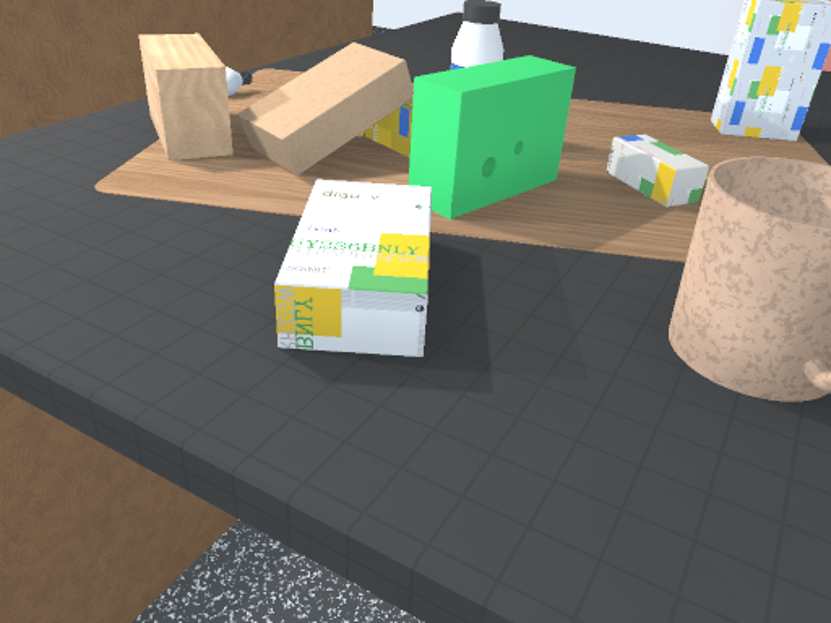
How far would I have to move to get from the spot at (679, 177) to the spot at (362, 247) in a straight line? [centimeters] 27
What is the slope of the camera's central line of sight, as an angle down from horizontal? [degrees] 32
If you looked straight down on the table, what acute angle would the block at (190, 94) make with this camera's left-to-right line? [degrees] 66
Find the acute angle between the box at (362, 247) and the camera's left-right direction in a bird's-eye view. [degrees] 88
